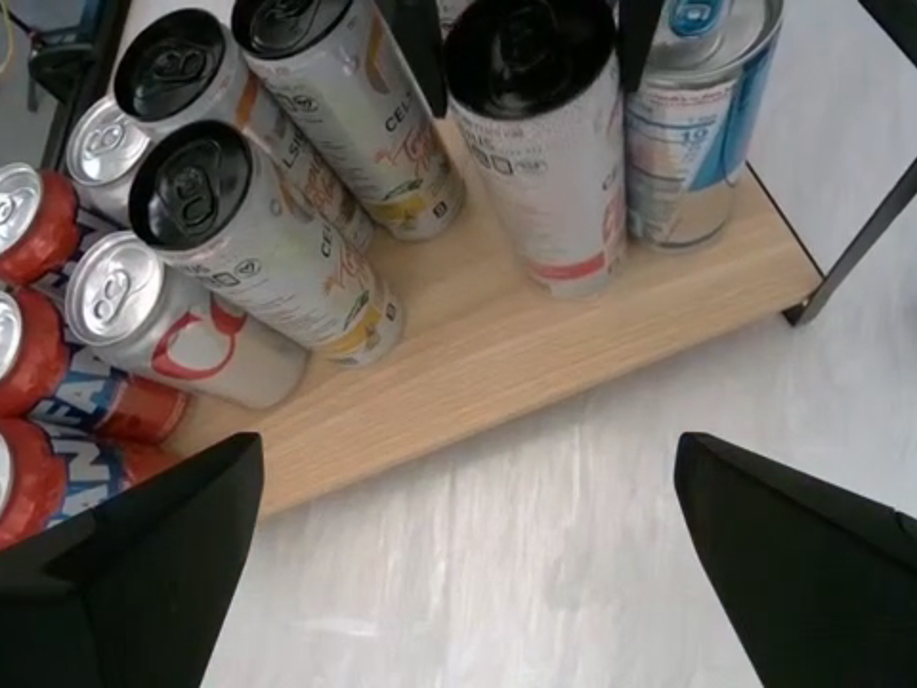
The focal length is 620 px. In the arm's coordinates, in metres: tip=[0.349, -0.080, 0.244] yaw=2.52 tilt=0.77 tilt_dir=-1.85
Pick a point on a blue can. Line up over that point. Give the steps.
Blue can: at (703, 106)
Spot straight below the gripper: (572, 541)
Offset right in the image ≈ 0.070 m
Offset up in the image ≈ 0.134 m
Image right, in the arm's axes = (cos(yaw), sin(yaw)) = (cos(2.52), sin(2.52)) = (-0.813, 0.582)
Image up, in the arm's axes = (-sin(yaw), cos(yaw)) = (-0.582, -0.813)
Move = offset right · image right + offset up · image up = 0.070 · (-0.813, 0.582) + 0.134 · (-0.582, -0.813) = (-0.135, -0.068) m
Goal = tip + move = (0.349, -0.080) + (-0.135, -0.068) = (0.214, -0.148) m
Length of the move = √((-0.135)² + (-0.068)²) = 0.151 m
Lined up before moving (within 0.02 m)? 0.151 ≥ 0.02, so no
